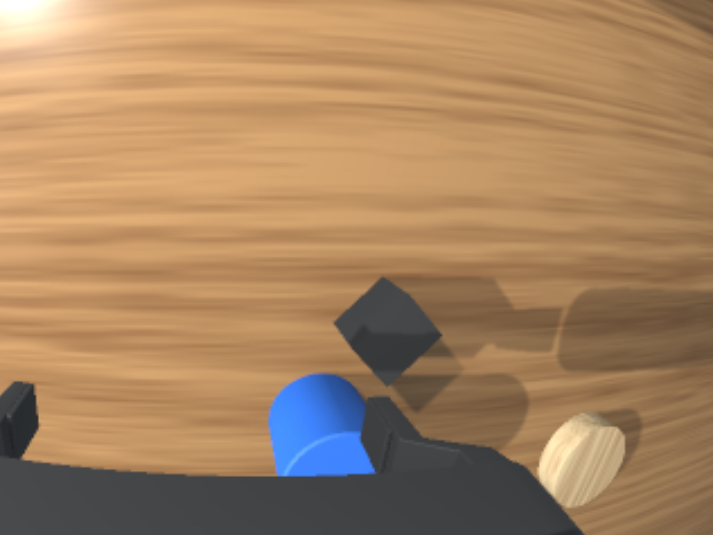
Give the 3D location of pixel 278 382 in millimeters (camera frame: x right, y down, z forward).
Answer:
(-38, 58, 242)

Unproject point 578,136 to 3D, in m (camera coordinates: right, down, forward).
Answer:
(0.132, -0.072, 0.263)

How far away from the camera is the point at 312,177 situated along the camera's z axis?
227 mm

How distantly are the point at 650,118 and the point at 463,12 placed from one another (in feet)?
0.481

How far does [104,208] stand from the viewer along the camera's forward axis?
20.4cm

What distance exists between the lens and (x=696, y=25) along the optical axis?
0.281 m

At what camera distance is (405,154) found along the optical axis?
23.7 cm

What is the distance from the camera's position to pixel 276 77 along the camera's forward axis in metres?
0.215

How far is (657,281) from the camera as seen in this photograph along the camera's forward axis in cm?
30.1

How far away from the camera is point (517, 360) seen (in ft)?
0.913

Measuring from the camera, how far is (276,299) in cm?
23.4

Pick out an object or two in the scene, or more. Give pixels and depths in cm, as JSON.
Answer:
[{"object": "block", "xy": [386, 330], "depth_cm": 21.0}, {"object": "cylinder", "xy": [319, 427], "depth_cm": 19.5}]
